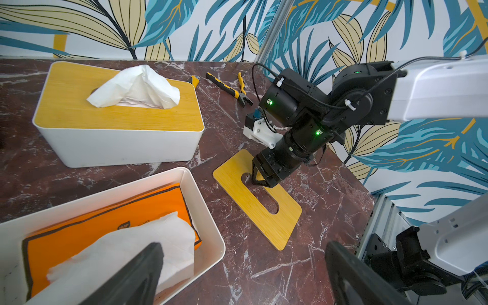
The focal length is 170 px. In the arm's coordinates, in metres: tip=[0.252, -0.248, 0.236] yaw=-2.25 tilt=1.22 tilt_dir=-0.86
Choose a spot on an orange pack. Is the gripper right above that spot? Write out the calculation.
Orange pack: at (56, 243)
Going straight down, the gripper lands at: (189, 279)
Offset right in the picture ≈ -0.135 m
Offset up in the picture ≈ 0.024 m
Picture right, in the arm's axes = (cos(yaw), sin(yaw)) = (cos(-2.25), sin(-2.25)) = (-0.628, -0.778)
Picture up, in the arm's axes = (-sin(yaw), cos(yaw)) = (0.778, -0.628)
Move = offset right × picture right + offset up × picture up = -0.135 × (-0.628, -0.778) + 0.024 × (0.778, -0.628) = (0.103, 0.090) m
Goal = tip + move = (0.252, -0.248) + (0.103, 0.090) = (0.355, -0.158) m
Length of the move = √(0.103² + 0.090²) = 0.137 m
Lined up (within 0.02 m)? 0.137 ≥ 0.02, so no
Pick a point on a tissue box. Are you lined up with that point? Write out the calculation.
Tissue box: at (92, 136)
Going straight down, the gripper lands at: (189, 279)
Offset right in the picture ≈ -0.162 m
Offset up in the picture ≈ 0.145 m
Picture right, in the arm's axes = (cos(yaw), sin(yaw)) = (cos(-2.25), sin(-2.25)) = (-0.628, -0.778)
Picture up, in the arm's axes = (-sin(yaw), cos(yaw)) = (0.778, -0.628)
Move = offset right × picture right + offset up × picture up = -0.162 × (-0.628, -0.778) + 0.145 × (0.778, -0.628) = (0.215, 0.035) m
Goal = tip + move = (0.252, -0.248) + (0.215, 0.035) = (0.467, -0.213) m
Length of the move = √(0.215² + 0.035²) = 0.218 m
Lined up (within 0.02 m)? 0.218 ≥ 0.02, so no
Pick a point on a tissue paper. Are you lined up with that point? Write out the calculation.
Tissue paper: at (138, 87)
Going straight down, the gripper lands at: (189, 279)
Offset right in the picture ≈ -0.127 m
Offset up in the picture ≈ 0.205 m
Picture right, in the arm's axes = (cos(yaw), sin(yaw)) = (cos(-2.25), sin(-2.25)) = (-0.628, -0.778)
Picture up, in the arm's axes = (-sin(yaw), cos(yaw)) = (0.778, -0.628)
Move = offset right × picture right + offset up × picture up = -0.127 × (-0.628, -0.778) + 0.205 × (0.778, -0.628) = (0.239, -0.030) m
Goal = tip + move = (0.252, -0.248) + (0.239, -0.030) = (0.491, -0.278) m
Length of the move = √(0.239² + (-0.030)²) = 0.241 m
Lined up (within 0.02 m)? 0.241 ≥ 0.02, so no
